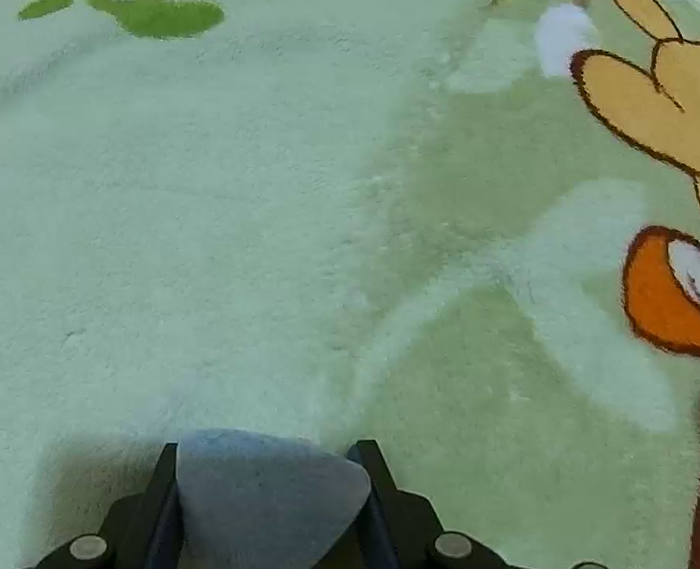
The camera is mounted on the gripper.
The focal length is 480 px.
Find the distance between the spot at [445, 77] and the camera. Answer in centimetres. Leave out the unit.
18.5
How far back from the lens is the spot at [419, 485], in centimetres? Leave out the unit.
11.4
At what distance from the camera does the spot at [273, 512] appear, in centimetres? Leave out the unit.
8.9
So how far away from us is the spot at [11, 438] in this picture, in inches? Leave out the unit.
4.0
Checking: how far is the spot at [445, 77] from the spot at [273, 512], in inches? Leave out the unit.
6.8
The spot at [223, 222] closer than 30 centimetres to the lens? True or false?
True.
